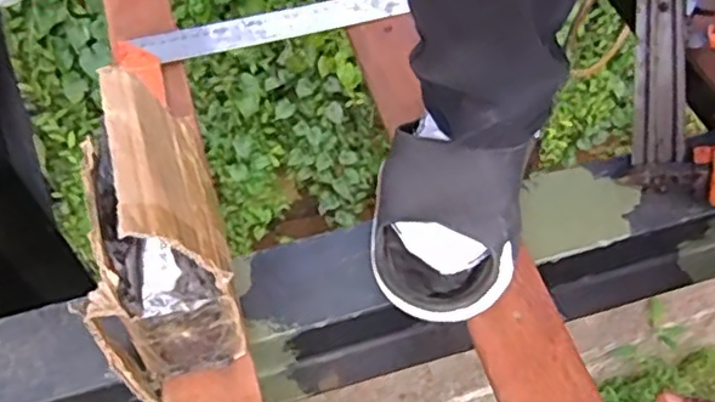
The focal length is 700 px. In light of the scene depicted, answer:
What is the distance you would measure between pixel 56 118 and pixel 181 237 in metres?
2.265

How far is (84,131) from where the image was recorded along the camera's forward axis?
8.042 feet

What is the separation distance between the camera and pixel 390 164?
1.740 feet

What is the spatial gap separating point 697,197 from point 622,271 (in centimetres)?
15.7

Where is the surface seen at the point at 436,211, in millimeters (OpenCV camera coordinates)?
(56, 8, 492)

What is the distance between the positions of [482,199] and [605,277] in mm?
266

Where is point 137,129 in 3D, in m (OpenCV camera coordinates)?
(-0.124, -0.040, 0.394)

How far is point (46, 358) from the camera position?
511mm

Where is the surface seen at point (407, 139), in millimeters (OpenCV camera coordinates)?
(38, -47, 531)

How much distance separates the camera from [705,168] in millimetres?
534

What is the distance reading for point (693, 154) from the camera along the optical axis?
54.7 cm

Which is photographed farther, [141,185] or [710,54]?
[710,54]

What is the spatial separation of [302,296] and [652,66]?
36.7 centimetres

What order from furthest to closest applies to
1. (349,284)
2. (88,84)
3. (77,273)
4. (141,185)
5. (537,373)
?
(88,84), (77,273), (349,284), (537,373), (141,185)

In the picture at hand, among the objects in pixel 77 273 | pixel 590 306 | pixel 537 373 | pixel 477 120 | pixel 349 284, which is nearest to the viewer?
pixel 477 120

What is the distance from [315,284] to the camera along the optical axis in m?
0.534

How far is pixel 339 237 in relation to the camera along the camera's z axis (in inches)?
21.90

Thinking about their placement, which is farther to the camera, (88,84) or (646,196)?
(88,84)

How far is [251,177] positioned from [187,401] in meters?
2.311

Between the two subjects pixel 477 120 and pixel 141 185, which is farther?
pixel 477 120

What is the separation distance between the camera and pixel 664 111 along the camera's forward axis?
0.588m

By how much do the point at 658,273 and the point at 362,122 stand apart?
2329 mm

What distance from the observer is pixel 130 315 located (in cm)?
39.4
